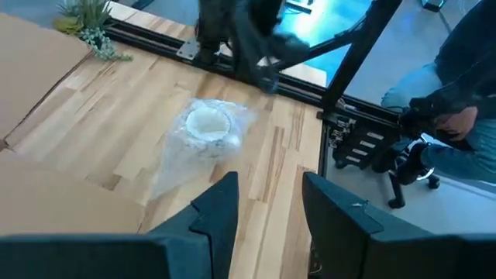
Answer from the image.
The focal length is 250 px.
To be in line with the mug at x=208, y=128, the fingertips should slide 9.1cm to the left.
The scene depth at the mug at x=208, y=128 is 48.3cm.
